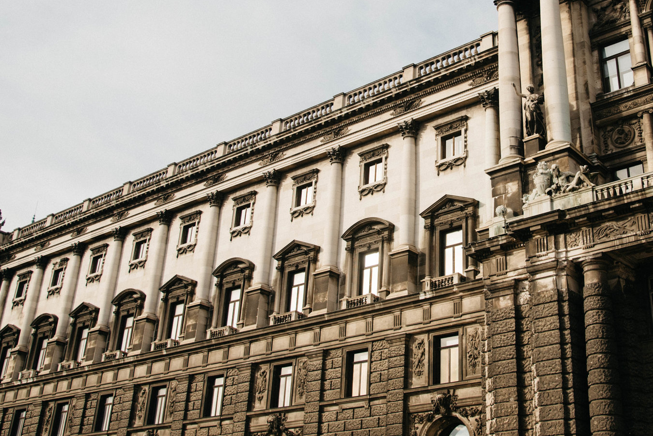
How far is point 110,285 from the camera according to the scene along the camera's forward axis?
5169cm

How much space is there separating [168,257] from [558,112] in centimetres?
2712

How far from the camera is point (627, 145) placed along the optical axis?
28473 millimetres

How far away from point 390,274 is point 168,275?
16.5m

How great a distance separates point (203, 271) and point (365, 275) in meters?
10.8

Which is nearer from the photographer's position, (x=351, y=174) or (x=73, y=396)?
(x=351, y=174)

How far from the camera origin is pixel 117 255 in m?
52.5

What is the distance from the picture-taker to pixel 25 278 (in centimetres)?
6013

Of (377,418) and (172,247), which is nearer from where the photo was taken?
(377,418)

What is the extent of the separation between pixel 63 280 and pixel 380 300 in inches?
1074

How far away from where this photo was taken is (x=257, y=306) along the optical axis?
136ft

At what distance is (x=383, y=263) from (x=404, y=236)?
159cm

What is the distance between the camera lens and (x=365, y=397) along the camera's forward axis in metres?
34.5

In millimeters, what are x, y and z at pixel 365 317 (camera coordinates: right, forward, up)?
(1665, 36055, -4124)

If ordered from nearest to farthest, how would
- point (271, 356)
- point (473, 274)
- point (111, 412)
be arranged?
point (473, 274) → point (271, 356) → point (111, 412)

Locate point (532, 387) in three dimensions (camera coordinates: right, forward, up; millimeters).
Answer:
(6024, 24908, -4933)

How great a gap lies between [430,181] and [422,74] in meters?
5.41

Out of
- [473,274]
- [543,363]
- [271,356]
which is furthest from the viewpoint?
[271,356]

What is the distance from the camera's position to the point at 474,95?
120 feet

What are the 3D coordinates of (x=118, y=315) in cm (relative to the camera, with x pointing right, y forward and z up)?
(-1161, 5023, -542)

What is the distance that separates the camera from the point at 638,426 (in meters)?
23.5

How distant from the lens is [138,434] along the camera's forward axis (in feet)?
144
